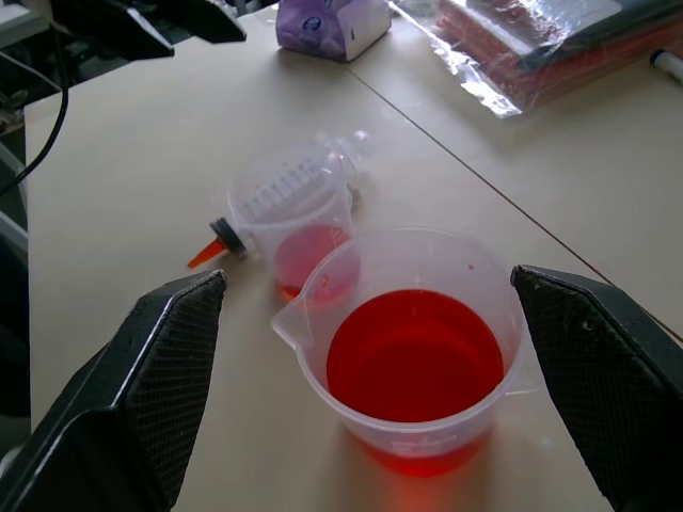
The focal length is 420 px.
(1) From where this photo was taken, how far away is the spot at column 186, row 454?
Solution: 73 mm
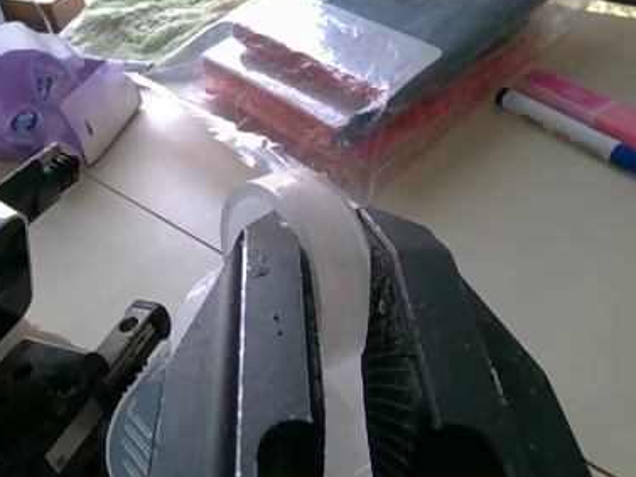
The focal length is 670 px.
(2) From where this photo was taken, how far away is the spot at column 58, row 403?
Solution: 172 mm
